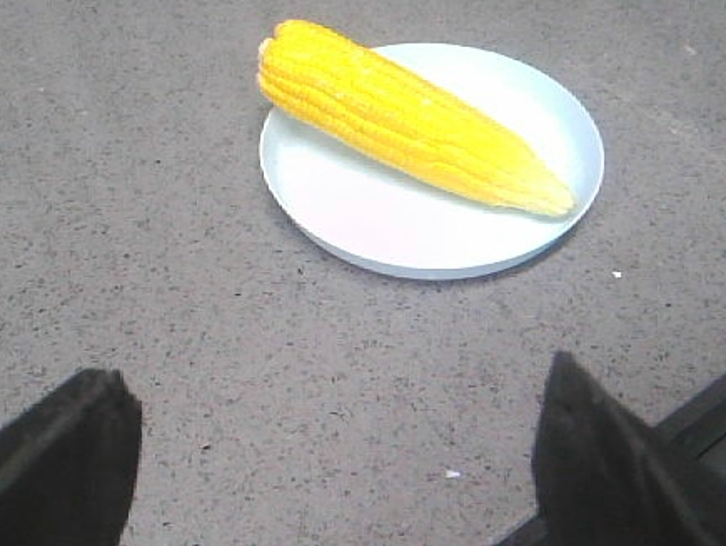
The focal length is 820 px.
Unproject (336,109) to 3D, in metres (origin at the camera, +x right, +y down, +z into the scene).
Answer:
(-0.014, -0.085, 0.420)

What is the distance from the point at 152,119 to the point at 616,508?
1.423 ft

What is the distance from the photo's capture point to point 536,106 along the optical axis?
1.551 ft

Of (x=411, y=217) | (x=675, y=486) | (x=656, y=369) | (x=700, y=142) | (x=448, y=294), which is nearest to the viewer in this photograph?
(x=675, y=486)

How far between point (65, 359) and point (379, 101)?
0.19m

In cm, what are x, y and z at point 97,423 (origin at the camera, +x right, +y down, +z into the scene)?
(-3.2, 1.8, 9.9)

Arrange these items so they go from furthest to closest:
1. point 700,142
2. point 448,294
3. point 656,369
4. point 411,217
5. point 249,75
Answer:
point 249,75
point 700,142
point 411,217
point 448,294
point 656,369

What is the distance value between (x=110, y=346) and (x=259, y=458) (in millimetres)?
92

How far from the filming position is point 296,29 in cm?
42.9

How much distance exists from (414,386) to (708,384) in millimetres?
124

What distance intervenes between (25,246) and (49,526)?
0.36 metres

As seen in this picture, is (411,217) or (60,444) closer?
(60,444)

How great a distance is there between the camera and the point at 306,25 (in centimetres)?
43.2

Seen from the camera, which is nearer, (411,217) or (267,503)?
(267,503)

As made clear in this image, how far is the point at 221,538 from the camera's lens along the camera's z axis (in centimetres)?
31.4

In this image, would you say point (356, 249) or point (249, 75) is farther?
point (249, 75)

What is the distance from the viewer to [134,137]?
471 millimetres

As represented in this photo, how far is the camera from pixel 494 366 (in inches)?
14.28

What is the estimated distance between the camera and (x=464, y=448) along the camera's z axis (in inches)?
13.29

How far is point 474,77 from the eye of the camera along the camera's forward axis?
0.49 metres

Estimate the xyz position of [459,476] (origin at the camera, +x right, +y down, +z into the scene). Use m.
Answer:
(0.038, 0.080, 0.330)

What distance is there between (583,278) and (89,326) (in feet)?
0.77

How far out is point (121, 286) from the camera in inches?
15.63
